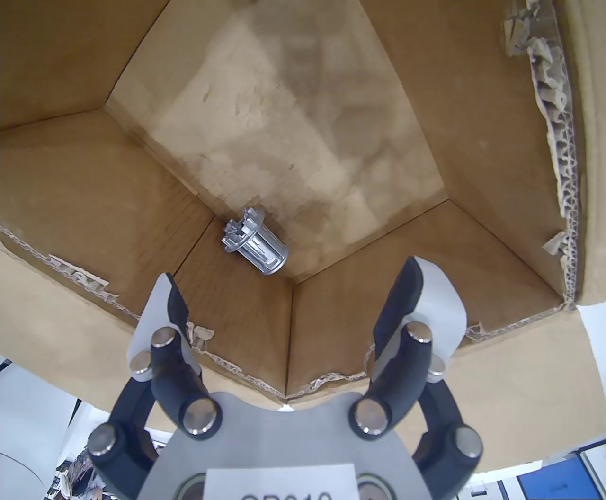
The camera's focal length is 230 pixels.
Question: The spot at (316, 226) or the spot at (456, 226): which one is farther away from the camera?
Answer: The spot at (316, 226)

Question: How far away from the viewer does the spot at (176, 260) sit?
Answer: About 20.3 centimetres

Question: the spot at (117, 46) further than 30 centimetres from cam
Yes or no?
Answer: No

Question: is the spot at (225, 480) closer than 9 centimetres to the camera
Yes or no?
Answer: Yes

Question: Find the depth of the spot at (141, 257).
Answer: About 17.9 centimetres

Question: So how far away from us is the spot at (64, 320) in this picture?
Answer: About 14.7 centimetres

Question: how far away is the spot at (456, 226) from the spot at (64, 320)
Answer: About 32.4 centimetres

